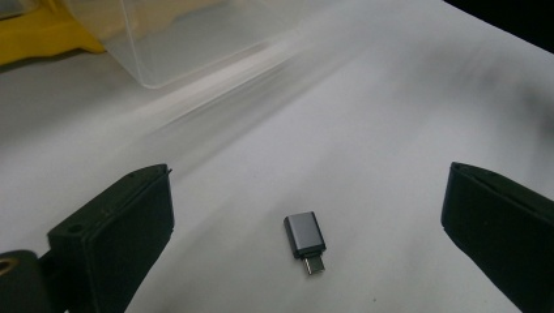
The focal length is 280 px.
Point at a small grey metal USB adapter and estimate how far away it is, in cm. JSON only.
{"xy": [306, 241], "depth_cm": 12.5}
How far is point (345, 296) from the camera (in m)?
0.121
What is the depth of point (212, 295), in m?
0.112
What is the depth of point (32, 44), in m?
0.147
